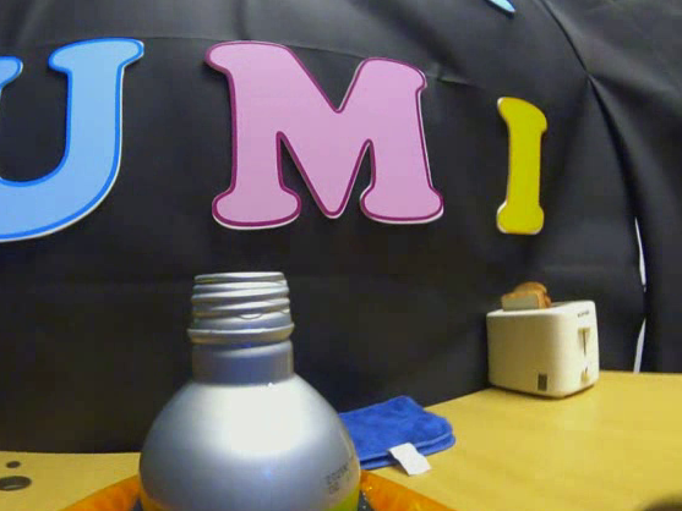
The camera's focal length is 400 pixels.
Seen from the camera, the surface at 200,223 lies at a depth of 414 millimeters.
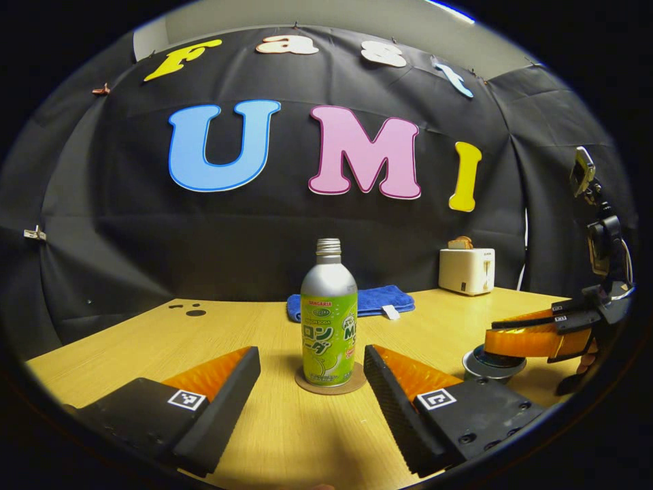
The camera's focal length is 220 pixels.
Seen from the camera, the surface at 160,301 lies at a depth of 466 millimeters.
